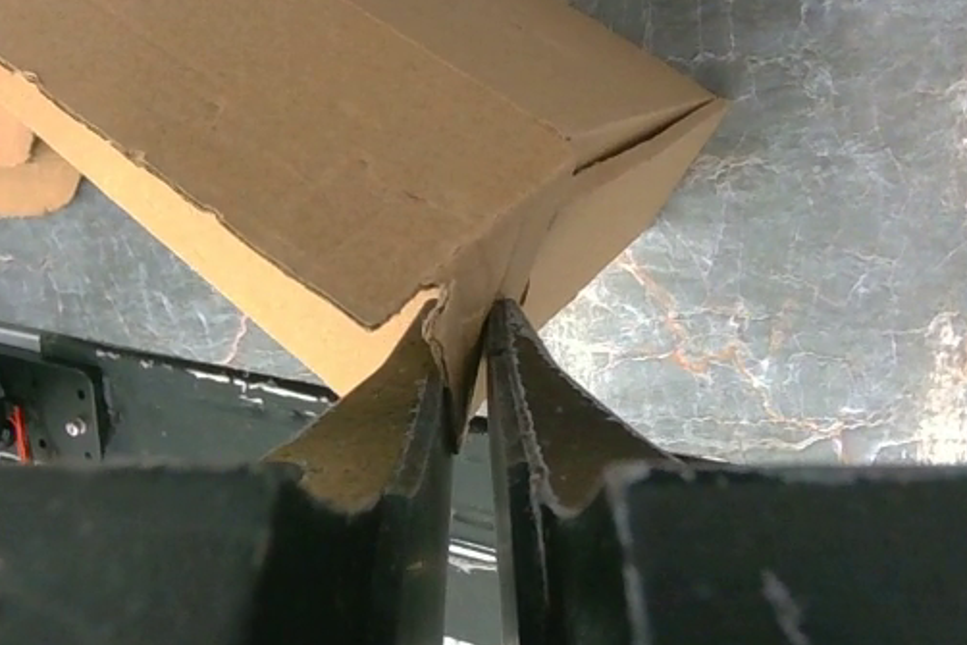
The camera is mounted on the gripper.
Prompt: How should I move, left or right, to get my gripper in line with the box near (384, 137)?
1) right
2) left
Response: 2

